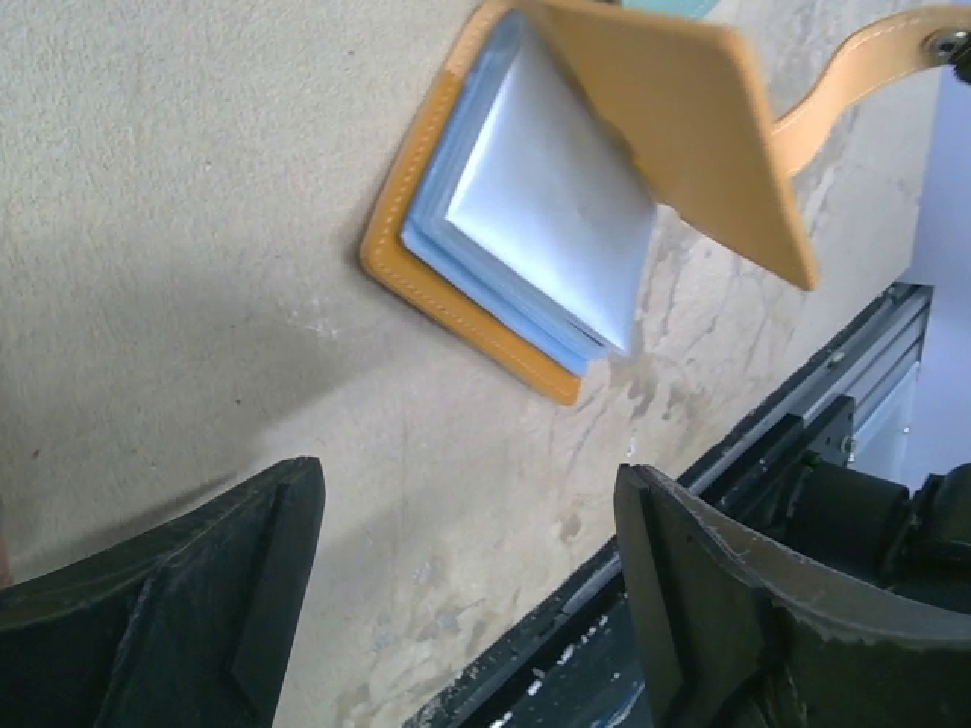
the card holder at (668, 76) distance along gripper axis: 3in.
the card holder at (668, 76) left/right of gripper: Right.
